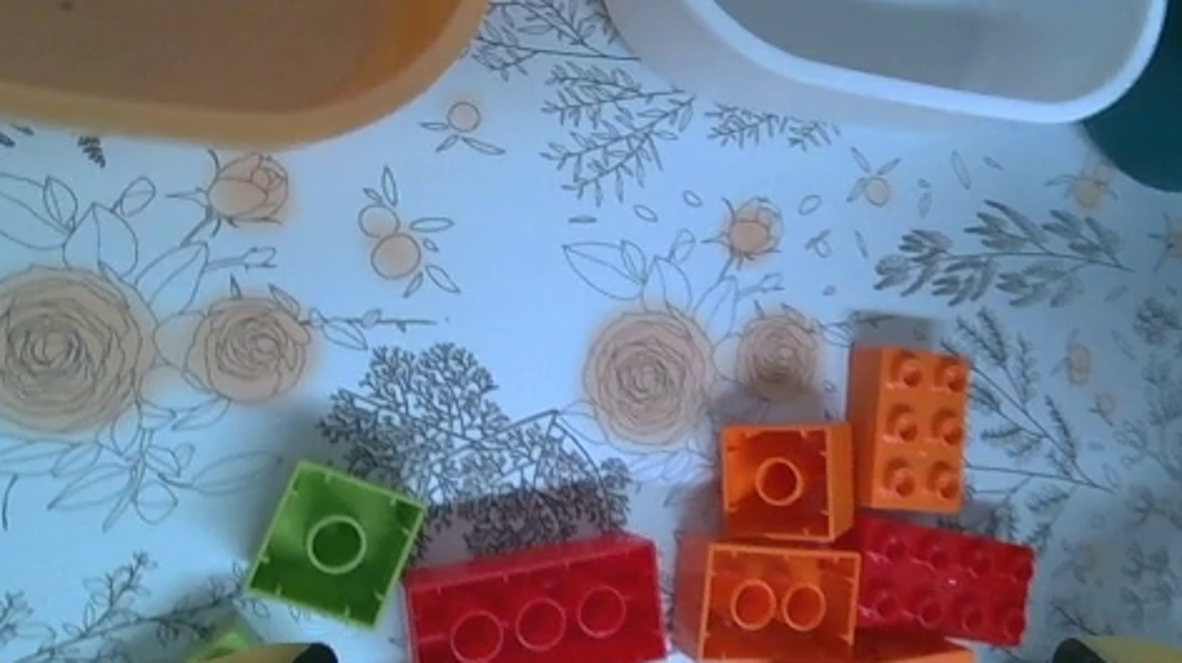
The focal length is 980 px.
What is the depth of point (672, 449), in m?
0.282
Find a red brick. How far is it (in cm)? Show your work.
Location: (532, 619)
Edges: (408, 644), (660, 598)
Size in pixels = √((660 − 408)² + (644 − 598)²) = 256 px
Real size ≈ 6.4 cm
Depth = focal length × real size ÷ size in pixels = 980 × 6.4 ÷ 256 = 24.5 cm
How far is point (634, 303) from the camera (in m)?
0.280
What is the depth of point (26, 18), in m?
0.223
